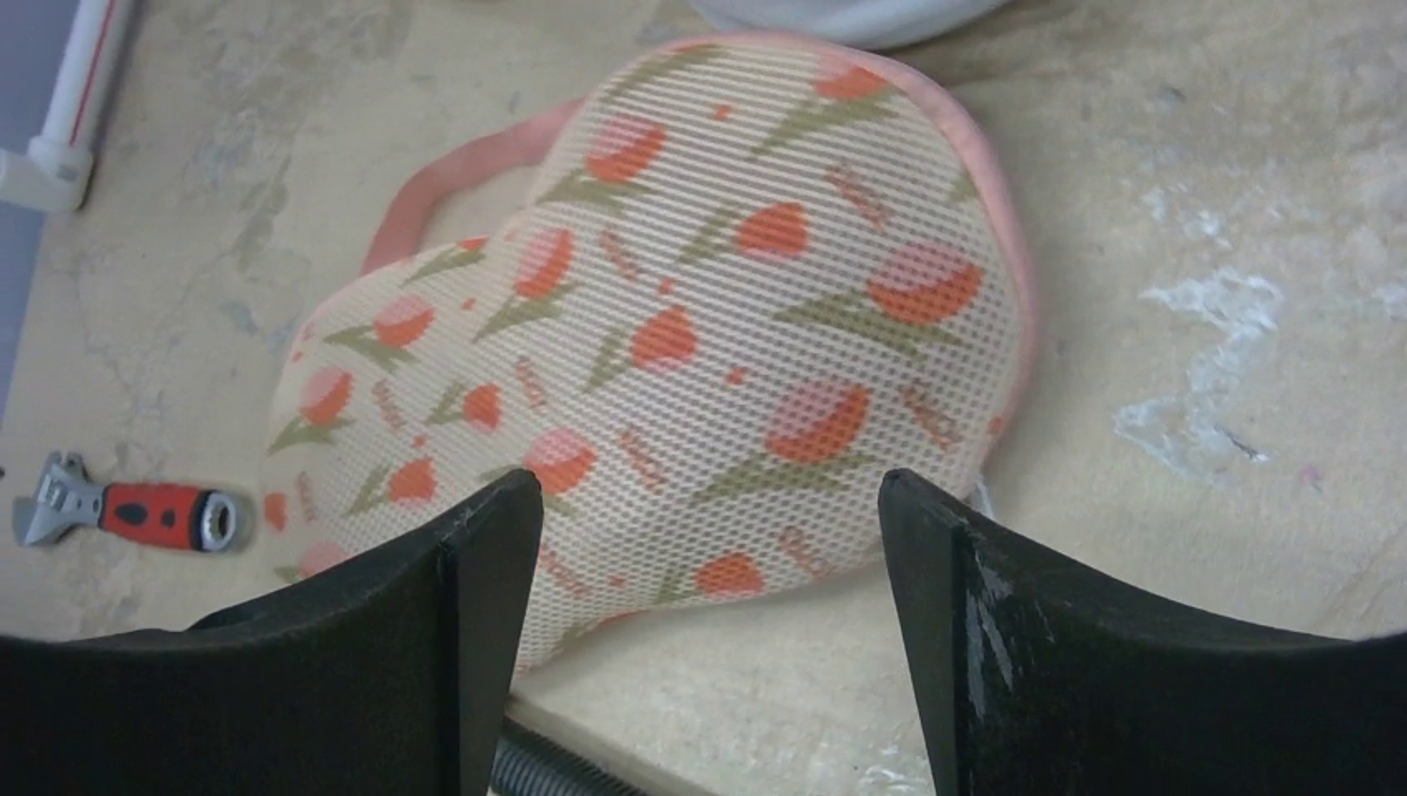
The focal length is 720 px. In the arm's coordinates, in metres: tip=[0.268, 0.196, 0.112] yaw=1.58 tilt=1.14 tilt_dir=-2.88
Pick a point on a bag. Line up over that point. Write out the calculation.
Bag: pixel (730, 332)
Spot straight below the gripper: (813, 496)
Gap right in the picture ≈ -0.019 m
Gap up in the picture ≈ 0.046 m
Picture right, in the arm's axes = (cos(yaw), sin(yaw)) = (cos(1.58), sin(1.58)) = (-0.009, 1.000)
Picture up, in the arm's axes = (-sin(yaw), cos(yaw)) = (-1.000, -0.009)
Move = gap right × picture right + gap up × picture up = -0.019 × (-0.009, 1.000) + 0.046 × (-1.000, -0.009) = (-0.046, -0.019) m
New position = tip + move = (0.268, 0.196) + (-0.046, -0.019) = (0.222, 0.177) m
Distance to move = √((-0.046)² + (-0.019)²) = 0.050 m
Already lined up (within 0.02 m)? 0.050 ≥ 0.02, so no
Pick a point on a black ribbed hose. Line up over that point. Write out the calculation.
Black ribbed hose: pixel (550, 766)
Spot straight below the gripper: (813, 496)
Gap right in the picture ≈ -0.115 m
Gap up in the picture ≈ -0.093 m
Picture right, in the arm's axes = (cos(yaw), sin(yaw)) = (cos(1.58), sin(1.58)) = (-0.009, 1.000)
Picture up, in the arm's axes = (-sin(yaw), cos(yaw)) = (-1.000, -0.009)
Move = gap right × picture right + gap up × picture up = -0.115 × (-0.009, 1.000) + (-0.093) × (-1.000, -0.009) = (0.094, -0.114) m
New position = tip + move = (0.268, 0.196) + (0.094, -0.114) = (0.362, 0.082) m
Distance to move = √(0.094² + (-0.114)²) = 0.148 m
Already lined up (within 0.02 m)? 0.148 ≥ 0.02, so no
